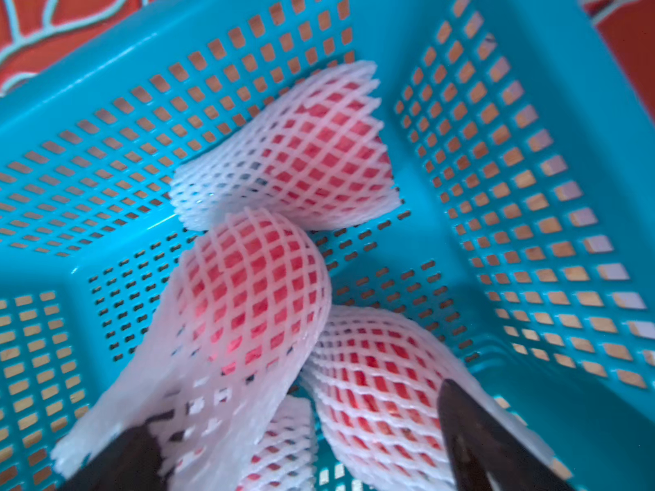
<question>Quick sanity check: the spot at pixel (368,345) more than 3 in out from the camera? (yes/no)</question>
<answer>Yes</answer>
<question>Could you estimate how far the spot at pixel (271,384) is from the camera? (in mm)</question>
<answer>109 mm</answer>
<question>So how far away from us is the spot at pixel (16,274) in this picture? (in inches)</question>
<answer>7.3 in</answer>
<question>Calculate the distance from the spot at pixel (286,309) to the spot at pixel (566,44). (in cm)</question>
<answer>13.4 cm</answer>
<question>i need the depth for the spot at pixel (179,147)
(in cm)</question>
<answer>16.2 cm</answer>
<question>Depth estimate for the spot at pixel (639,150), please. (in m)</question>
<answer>0.090 m</answer>
